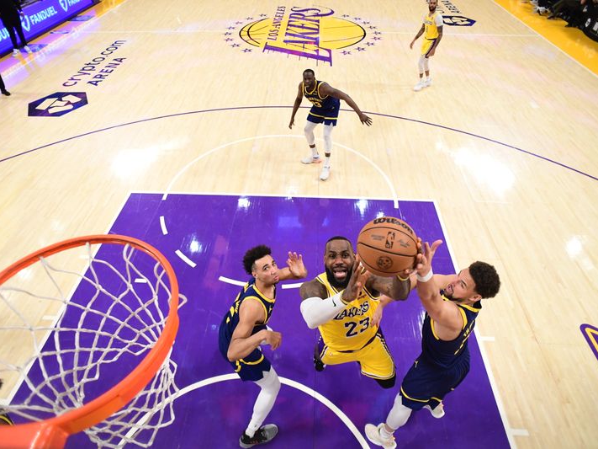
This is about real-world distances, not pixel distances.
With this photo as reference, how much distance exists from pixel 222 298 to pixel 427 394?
254cm

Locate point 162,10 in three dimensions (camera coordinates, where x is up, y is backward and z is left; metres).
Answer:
(8.25, -14.44, 5.27)

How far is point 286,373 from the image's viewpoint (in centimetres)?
384

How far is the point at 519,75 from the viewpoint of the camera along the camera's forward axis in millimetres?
9755

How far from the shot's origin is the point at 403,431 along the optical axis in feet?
11.3

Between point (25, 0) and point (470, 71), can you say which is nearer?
point (470, 71)

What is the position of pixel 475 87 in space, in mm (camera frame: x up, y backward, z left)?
(3343, -9247, -4304)

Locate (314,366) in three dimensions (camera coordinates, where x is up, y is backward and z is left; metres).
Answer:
(-1.47, -3.91, -0.16)

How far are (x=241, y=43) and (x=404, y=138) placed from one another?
6918 millimetres

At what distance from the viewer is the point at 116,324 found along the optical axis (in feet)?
14.2

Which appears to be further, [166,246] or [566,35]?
[566,35]

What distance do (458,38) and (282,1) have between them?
722 cm

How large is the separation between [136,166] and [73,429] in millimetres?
5585

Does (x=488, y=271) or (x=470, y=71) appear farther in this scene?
(x=470, y=71)

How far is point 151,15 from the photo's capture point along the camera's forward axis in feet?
45.7

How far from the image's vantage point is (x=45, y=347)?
4086 mm

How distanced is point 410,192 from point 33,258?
16.7ft

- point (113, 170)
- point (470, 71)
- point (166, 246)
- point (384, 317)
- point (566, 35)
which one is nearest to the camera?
point (384, 317)

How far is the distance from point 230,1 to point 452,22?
8.70 m

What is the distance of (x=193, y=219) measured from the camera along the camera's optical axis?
5.58 meters

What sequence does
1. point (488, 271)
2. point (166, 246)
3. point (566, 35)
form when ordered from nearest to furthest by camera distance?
point (488, 271) < point (166, 246) < point (566, 35)

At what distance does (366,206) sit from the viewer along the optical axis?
578 centimetres

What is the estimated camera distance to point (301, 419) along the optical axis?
3.51m
